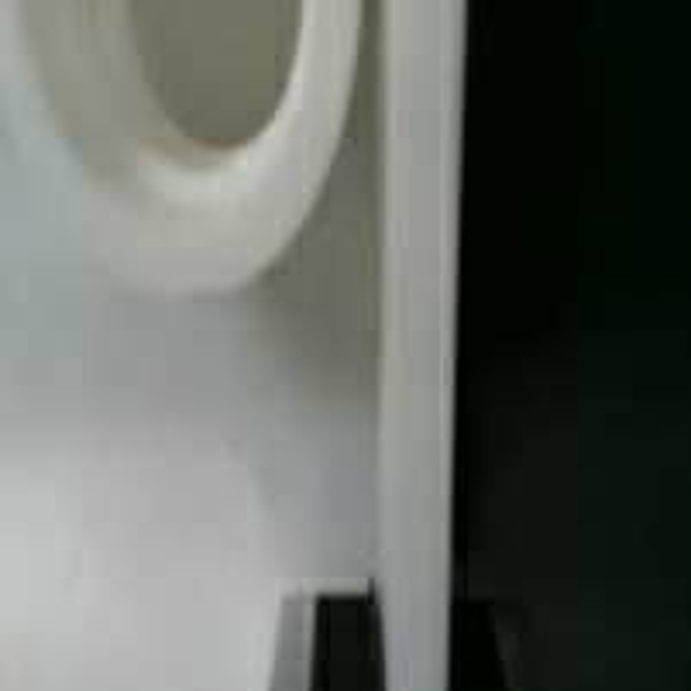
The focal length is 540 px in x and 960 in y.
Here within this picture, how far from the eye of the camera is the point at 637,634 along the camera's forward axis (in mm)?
104

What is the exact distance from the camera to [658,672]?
106 millimetres

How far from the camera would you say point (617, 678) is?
0.106 metres

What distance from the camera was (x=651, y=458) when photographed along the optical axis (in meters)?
0.098
